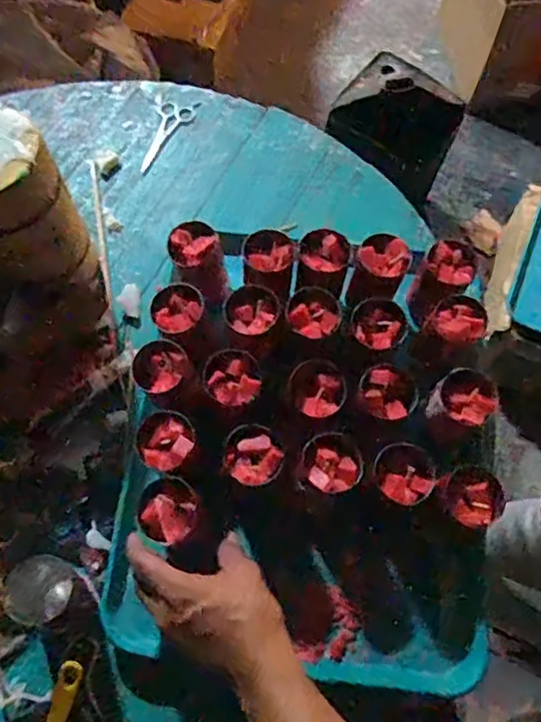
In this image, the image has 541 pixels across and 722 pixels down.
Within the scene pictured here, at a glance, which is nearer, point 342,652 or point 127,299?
point 342,652

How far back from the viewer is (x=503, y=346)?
1.240 m

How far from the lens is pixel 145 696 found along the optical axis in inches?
22.34

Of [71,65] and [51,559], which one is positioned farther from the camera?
[71,65]

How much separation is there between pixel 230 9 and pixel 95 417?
1.792m

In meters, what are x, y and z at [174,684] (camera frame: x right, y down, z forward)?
(-0.088, 0.293, 0.571)

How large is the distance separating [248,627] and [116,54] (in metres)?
1.413

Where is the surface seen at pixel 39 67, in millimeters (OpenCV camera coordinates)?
(-530, -673, 1386)

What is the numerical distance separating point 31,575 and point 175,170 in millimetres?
496

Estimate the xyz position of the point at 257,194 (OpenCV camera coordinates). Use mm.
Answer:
(-17, -209, 768)

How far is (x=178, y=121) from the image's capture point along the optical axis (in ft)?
2.656

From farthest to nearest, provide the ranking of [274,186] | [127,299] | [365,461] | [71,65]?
1. [71,65]
2. [274,186]
3. [127,299]
4. [365,461]

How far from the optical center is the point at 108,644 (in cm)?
57.6

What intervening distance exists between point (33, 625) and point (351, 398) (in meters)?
0.361

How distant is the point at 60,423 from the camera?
0.641m

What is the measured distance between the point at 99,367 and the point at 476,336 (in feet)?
1.272

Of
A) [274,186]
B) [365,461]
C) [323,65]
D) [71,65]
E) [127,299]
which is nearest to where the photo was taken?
[365,461]

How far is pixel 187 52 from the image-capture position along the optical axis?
175.1 centimetres

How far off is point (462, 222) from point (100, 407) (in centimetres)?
126.6

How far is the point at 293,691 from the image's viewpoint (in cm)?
44.1

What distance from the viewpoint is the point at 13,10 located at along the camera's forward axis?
132.8 cm

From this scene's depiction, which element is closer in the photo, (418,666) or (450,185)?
(418,666)

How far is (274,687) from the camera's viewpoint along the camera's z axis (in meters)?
0.441
